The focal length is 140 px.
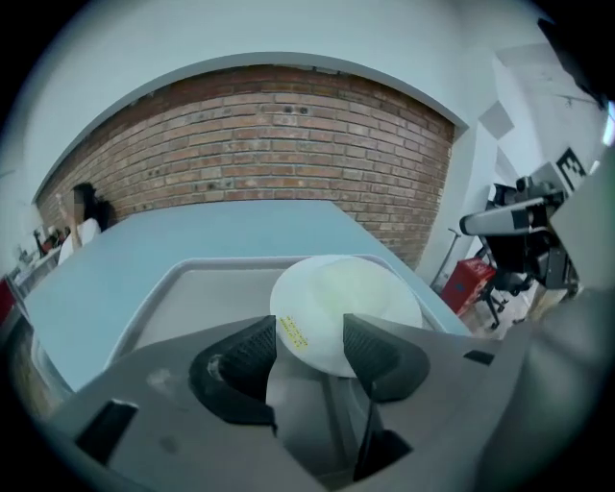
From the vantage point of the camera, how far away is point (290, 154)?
0.64 meters

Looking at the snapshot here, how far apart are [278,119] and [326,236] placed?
0.64 meters

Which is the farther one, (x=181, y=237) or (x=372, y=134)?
(x=372, y=134)

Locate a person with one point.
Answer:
(81,223)

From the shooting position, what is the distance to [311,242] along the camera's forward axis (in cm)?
32.4

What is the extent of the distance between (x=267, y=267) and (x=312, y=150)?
2.189ft

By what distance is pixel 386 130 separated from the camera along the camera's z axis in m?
0.62

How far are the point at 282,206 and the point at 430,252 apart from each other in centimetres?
121.4

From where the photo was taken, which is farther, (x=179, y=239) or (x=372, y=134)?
(x=372, y=134)

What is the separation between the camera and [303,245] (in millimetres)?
312

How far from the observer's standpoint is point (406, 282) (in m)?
0.21

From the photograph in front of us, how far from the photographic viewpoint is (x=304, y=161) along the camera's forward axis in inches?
26.20

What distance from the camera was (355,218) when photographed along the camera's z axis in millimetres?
846

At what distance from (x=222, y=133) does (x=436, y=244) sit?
5.218 ft

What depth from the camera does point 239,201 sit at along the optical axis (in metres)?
0.68

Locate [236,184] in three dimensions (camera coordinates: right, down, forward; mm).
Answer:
(-372, -307, 665)

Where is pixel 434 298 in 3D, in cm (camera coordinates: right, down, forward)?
(19.6, 8.4, 17.8)

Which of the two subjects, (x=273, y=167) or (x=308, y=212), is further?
(x=273, y=167)

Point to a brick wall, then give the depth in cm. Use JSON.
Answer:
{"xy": [258, 144], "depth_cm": 59.6}
